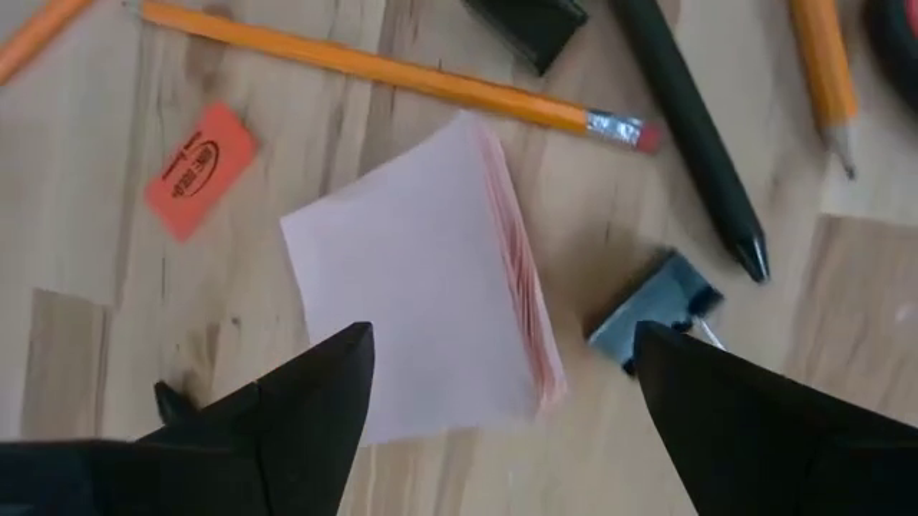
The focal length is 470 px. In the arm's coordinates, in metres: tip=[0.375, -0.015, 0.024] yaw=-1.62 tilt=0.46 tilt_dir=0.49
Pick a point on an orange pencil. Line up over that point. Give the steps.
Orange pencil: at (464, 91)
Going straight down, the gripper lands at: (527, 324)
Error right in the picture ≈ -0.018 m
Error up in the picture ≈ 0.068 m
Picture right, in the arm's axes = (cos(yaw), sin(yaw)) = (cos(-1.62), sin(-1.62)) = (-0.049, -0.999)
Picture up, in the arm's axes = (-sin(yaw), cos(yaw)) = (0.999, -0.049)
Move = error right × picture right + error up × picture up = -0.018 × (-0.049, -0.999) + 0.068 × (0.999, -0.049) = (0.069, 0.015) m
Target = tip + move = (0.375, -0.015) + (0.069, 0.015) = (0.444, 0.000) m
Length of the move = √(0.069² + 0.015²) = 0.071 m
Lined up before the move (within 0.02 m)? 0.071 ≥ 0.02, so no
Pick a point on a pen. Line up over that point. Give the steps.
Pen: at (709, 164)
Going straight down, the gripper lands at: (527, 324)
Error right in the picture ≈ 0.048 m
Error up in the picture ≈ 0.043 m
Picture right, in the arm's axes = (cos(yaw), sin(yaw)) = (cos(-1.62), sin(-1.62)) = (-0.049, -0.999)
Picture up, in the arm's axes = (-sin(yaw), cos(yaw)) = (0.999, -0.049)
Move = error right × picture right + error up × picture up = 0.048 × (-0.049, -0.999) + 0.043 × (0.999, -0.049) = (0.041, -0.050) m
Target = tip + move = (0.375, -0.015) + (0.041, -0.050) = (0.416, -0.065) m
Length of the move = √(0.041² + (-0.050)²) = 0.065 m
Lined up before the move (within 0.02 m)? 0.065 ≥ 0.02, so no
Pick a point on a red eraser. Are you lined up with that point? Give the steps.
Red eraser: at (215, 155)
Going straight down, the gripper lands at: (527, 324)
Error right in the picture ≈ -0.104 m
Error up in the picture ≈ 0.054 m
Picture right, in the arm's axes = (cos(yaw), sin(yaw)) = (cos(-1.62), sin(-1.62)) = (-0.049, -0.999)
Picture up, in the arm's axes = (-sin(yaw), cos(yaw)) = (0.999, -0.049)
Move = error right × picture right + error up × picture up = -0.104 × (-0.049, -0.999) + 0.054 × (0.999, -0.049) = (0.059, 0.101) m
Target = tip + move = (0.375, -0.015) + (0.059, 0.101) = (0.434, 0.086) m
Length of the move = √(0.059² + 0.101²) = 0.117 m
Lined up (within 0.02 m)? 0.117 ≥ 0.02, so no
